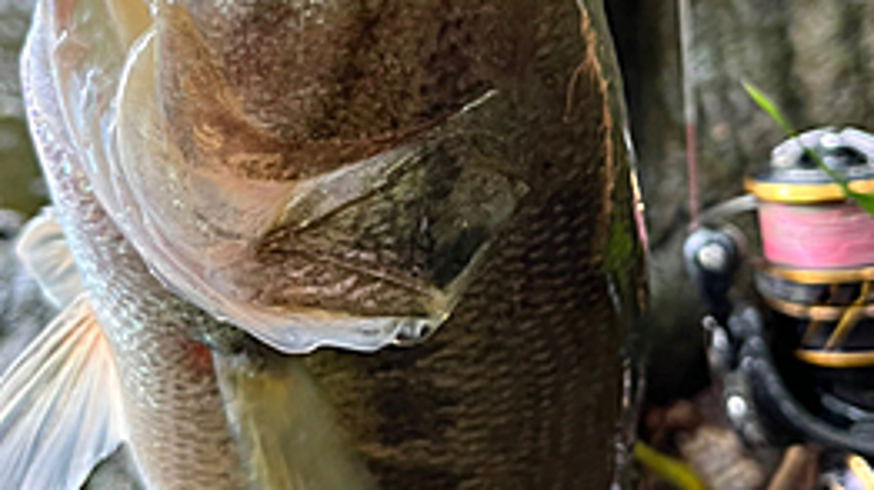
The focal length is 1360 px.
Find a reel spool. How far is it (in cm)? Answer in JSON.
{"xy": [838, 268], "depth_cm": 31.2}
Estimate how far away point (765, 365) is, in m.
0.326
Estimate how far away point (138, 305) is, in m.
0.174
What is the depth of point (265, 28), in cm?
14.5
